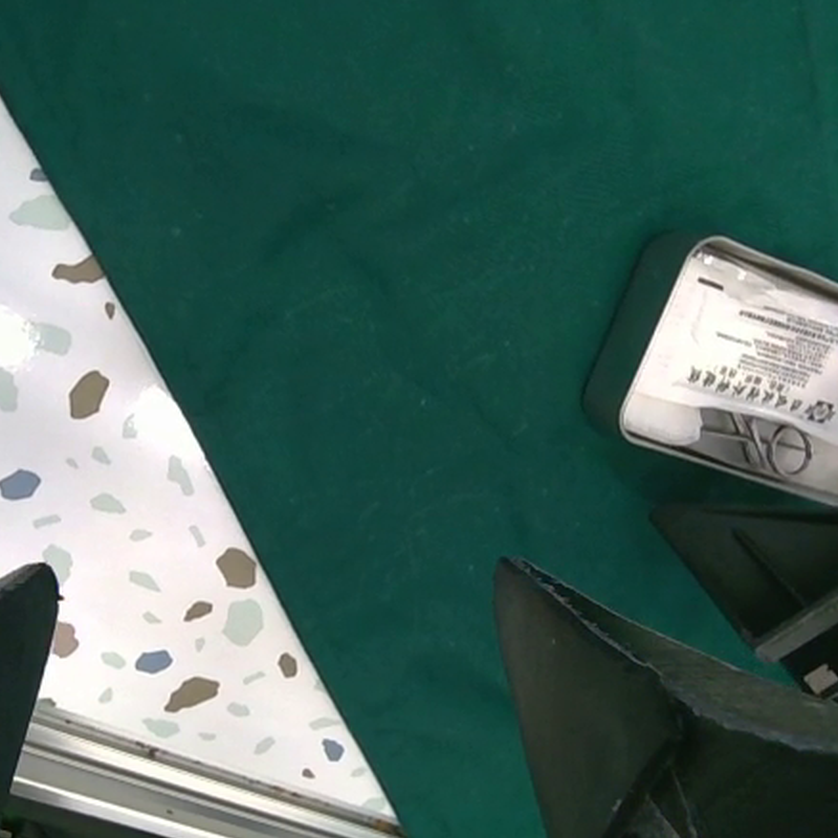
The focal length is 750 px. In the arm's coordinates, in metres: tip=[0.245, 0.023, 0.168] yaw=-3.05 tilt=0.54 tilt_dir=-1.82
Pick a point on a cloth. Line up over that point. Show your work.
Cloth: at (370, 201)
Going straight down, the gripper lands at: (212, 379)
Offset right in the picture: about 0.061 m
Offset up in the picture: about 0.067 m
Picture right, in the arm's axes = (cos(yaw), sin(yaw)) = (cos(-3.05), sin(-3.05)) = (-0.996, -0.091)
Picture up, in the arm's axes = (-sin(yaw), cos(yaw)) = (0.091, -0.996)
Move = offset right * picture right + offset up * picture up = 0.061 * (-0.996, -0.091) + 0.067 * (0.091, -0.996) = (-0.055, -0.072) m
Target = tip + move = (0.245, 0.023) + (-0.055, -0.072) = (0.190, -0.049) m
Length of the move = sqrt((-0.055)^2 + (-0.072)^2) = 0.091 m
Lined up before the move (within 0.02 m)? 0.091 >= 0.02, so no
